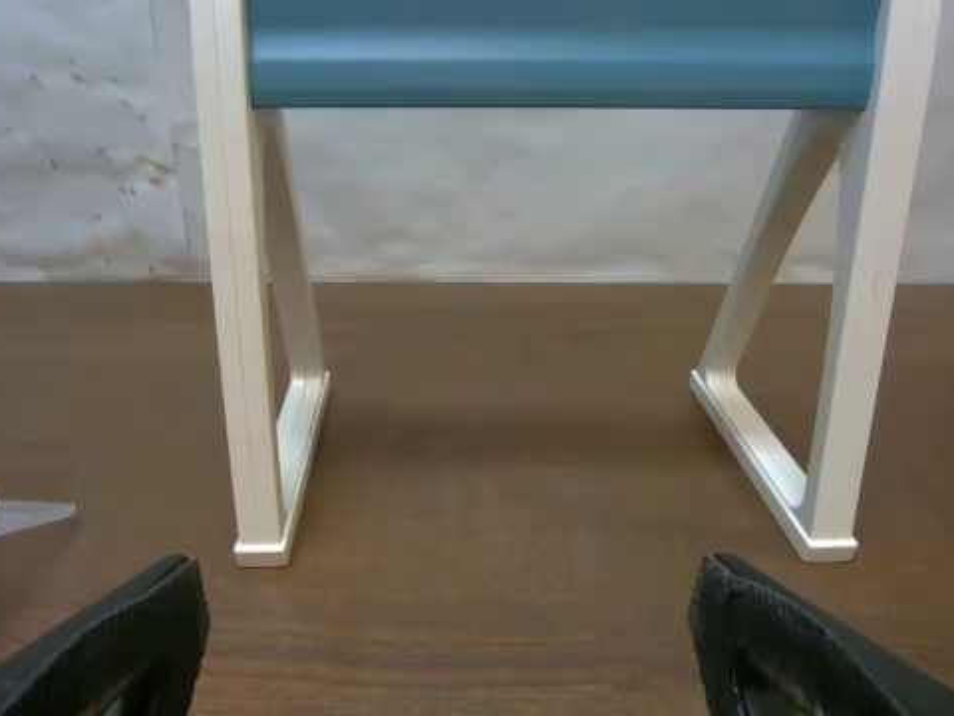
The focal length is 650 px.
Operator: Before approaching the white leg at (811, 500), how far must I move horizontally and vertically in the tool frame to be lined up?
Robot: Move the gripper 17.6 cm right and 13.5 cm down.
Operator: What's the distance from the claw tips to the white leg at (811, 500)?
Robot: 28.7 cm away.
